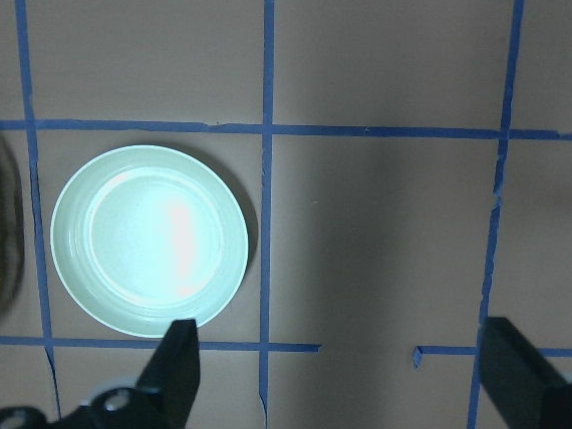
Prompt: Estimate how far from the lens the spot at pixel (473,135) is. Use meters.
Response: The depth is 0.468 m.

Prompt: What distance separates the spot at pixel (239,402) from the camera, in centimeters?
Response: The camera is 53.4 cm from the spot at pixel (239,402).

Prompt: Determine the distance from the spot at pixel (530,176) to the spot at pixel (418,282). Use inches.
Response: approx 6.2 in

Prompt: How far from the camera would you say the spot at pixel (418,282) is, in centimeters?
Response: The camera is 49.9 cm from the spot at pixel (418,282).

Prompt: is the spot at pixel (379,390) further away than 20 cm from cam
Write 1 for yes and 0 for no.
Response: 1

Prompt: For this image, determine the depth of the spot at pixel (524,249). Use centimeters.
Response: That's 48.8 cm.

